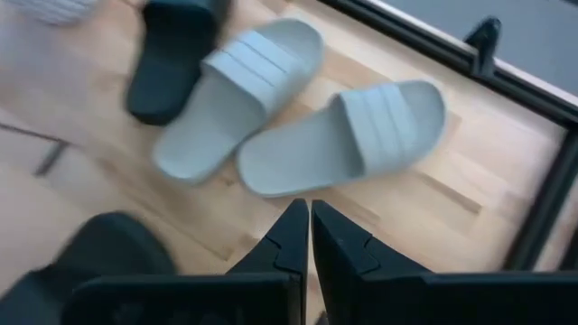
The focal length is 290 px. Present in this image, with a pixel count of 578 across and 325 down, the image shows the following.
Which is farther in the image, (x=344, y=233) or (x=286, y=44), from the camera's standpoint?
(x=286, y=44)

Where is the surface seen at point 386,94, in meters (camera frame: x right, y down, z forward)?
(0.113, -0.075, 0.329)

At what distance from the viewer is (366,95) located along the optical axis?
325 mm

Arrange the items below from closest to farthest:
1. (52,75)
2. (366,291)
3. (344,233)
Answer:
(366,291) → (344,233) → (52,75)

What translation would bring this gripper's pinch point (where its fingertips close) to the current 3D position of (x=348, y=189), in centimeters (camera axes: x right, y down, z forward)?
(6.7, 1.7, 25.7)

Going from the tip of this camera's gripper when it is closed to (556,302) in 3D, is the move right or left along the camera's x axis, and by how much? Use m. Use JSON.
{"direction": "right", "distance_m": 0.021}

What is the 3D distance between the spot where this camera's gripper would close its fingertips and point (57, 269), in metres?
0.188

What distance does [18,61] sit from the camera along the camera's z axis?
41.4cm

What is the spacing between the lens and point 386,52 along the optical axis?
1.288 ft

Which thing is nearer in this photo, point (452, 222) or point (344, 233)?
point (344, 233)

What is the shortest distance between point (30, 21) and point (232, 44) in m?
0.325

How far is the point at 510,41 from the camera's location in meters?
0.962

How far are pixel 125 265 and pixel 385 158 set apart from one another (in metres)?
0.258

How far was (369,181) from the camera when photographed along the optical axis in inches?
14.43

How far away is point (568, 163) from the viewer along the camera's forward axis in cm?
34.5

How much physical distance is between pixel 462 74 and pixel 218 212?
1.195 feet

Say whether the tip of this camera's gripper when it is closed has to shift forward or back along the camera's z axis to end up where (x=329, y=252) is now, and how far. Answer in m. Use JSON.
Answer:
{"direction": "back", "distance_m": 0.030}

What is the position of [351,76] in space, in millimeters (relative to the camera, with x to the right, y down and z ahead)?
(87, -112, 390)

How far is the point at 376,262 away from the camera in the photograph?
62 millimetres

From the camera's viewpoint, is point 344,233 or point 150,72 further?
point 150,72

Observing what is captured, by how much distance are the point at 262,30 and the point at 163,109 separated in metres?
0.162

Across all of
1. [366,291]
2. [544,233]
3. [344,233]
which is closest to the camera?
[366,291]

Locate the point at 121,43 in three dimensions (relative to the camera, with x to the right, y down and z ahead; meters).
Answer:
(-0.233, -0.165, 0.412)

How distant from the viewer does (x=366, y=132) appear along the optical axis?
31.4cm

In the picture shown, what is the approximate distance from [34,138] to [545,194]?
65.5 centimetres

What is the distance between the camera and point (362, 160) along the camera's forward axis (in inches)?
12.29

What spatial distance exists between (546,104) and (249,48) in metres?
0.369
